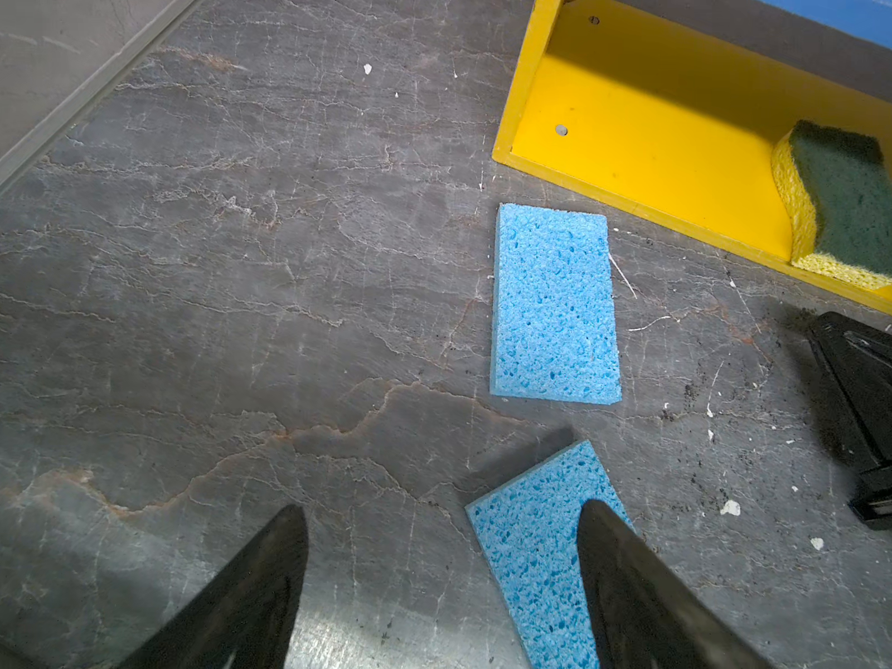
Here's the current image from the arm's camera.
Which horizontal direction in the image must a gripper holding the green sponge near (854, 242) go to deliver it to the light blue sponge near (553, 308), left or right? Left.
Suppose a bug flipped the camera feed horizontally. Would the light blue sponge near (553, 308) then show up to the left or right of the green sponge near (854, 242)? Right.
